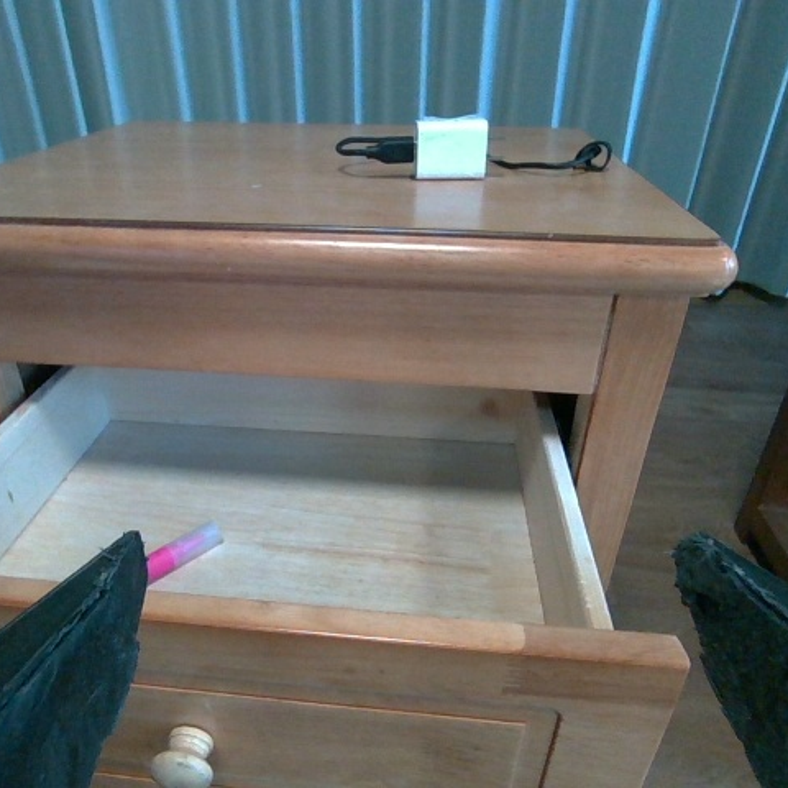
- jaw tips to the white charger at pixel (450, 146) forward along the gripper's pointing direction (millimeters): 389
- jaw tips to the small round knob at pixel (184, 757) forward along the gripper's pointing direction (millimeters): 80
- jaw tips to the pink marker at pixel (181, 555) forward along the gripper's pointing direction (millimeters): 230
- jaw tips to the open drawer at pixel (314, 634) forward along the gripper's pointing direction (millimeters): 87
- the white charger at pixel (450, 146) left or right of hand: right
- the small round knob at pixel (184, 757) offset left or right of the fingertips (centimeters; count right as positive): -7.5
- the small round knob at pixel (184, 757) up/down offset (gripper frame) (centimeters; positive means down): 18.8
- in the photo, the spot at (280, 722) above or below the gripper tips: below
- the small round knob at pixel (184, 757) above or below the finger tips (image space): below
